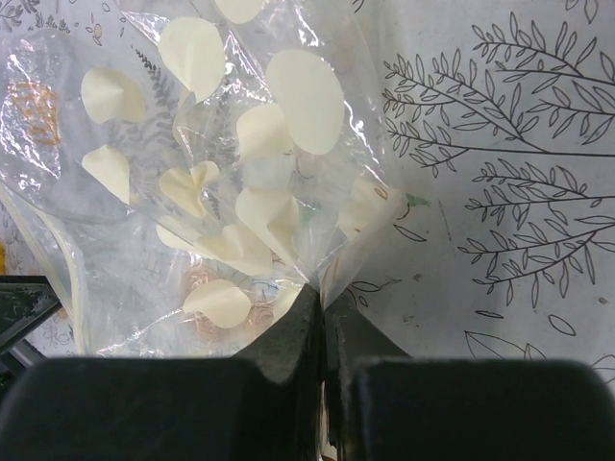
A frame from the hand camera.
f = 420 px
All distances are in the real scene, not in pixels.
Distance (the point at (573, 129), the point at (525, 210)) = 23 millimetres
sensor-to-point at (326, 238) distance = 150 millimetres
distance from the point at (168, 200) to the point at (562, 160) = 170 millimetres
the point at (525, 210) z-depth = 110 millimetres
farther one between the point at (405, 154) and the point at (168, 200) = the point at (168, 200)
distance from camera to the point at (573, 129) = 100 millimetres
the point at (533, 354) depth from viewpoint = 113 millimetres
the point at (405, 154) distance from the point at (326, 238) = 41 millimetres
